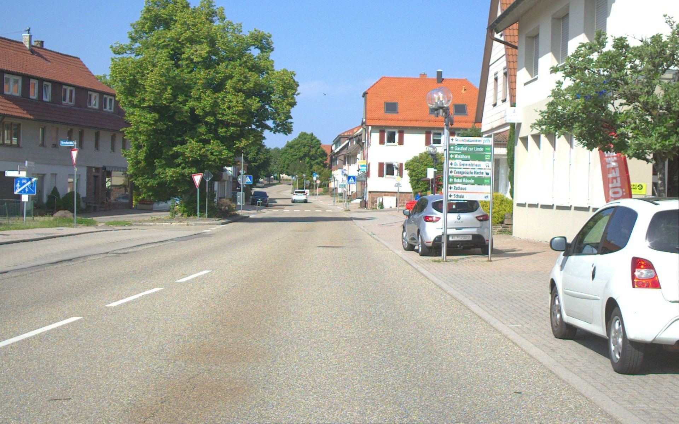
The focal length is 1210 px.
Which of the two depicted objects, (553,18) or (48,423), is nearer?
(48,423)

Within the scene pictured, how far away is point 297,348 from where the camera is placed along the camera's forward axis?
1211 cm

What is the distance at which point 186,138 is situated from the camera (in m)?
62.3

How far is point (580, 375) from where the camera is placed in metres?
10.3

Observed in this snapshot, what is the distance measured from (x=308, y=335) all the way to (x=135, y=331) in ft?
6.29

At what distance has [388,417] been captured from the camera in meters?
8.43

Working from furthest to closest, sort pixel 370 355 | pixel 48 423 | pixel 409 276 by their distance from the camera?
pixel 409 276, pixel 370 355, pixel 48 423

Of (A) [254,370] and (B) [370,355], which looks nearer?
(A) [254,370]

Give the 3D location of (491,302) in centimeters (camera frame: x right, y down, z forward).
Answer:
(218, 133, 1709)

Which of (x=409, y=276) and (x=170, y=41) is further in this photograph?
(x=170, y=41)

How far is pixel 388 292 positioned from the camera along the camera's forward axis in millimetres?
19229

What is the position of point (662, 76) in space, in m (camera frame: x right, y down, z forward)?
(5.37, -2.14, 19.98)

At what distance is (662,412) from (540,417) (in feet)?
3.16

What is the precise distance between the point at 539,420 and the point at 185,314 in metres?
7.67

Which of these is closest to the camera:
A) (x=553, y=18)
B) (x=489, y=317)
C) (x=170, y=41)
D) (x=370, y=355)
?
(x=370, y=355)

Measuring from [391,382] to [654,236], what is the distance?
246cm

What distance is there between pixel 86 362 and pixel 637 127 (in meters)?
12.9

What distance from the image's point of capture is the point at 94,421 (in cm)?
824

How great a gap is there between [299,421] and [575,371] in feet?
10.4

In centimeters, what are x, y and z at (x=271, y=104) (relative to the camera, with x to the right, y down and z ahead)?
(-350, -544, 6408)

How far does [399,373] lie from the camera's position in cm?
1049

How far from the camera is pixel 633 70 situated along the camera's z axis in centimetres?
2072

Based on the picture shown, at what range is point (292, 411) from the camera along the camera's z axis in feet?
28.4
